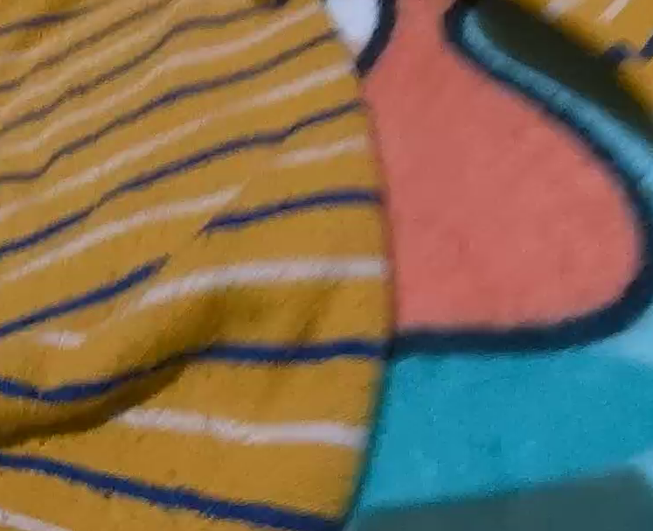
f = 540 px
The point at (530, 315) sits 6 inches from the camera.
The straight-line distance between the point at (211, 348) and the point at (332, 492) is 2 inches.
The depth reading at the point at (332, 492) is 5 inches.
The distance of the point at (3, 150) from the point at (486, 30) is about 8 inches.
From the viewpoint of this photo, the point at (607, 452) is 5 inches away.
